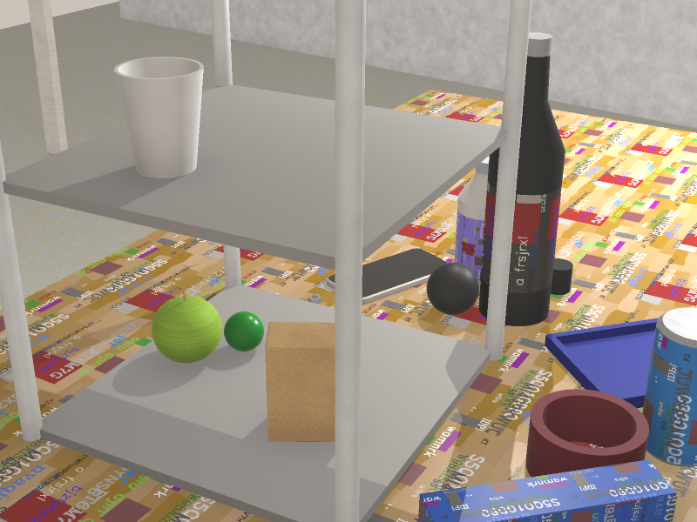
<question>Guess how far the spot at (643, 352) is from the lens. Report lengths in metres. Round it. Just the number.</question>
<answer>1.02</answer>
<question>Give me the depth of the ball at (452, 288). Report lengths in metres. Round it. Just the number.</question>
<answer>1.06</answer>
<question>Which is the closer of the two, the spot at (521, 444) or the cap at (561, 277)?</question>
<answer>spot at (521, 444)</answer>
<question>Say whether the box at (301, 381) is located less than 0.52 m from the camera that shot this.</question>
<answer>Nope</answer>
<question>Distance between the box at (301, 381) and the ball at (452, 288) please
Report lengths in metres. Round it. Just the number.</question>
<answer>0.28</answer>
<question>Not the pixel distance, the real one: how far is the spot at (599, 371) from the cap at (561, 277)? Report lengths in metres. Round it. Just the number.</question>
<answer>0.17</answer>
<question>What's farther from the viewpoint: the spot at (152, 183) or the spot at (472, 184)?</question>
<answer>spot at (472, 184)</answer>
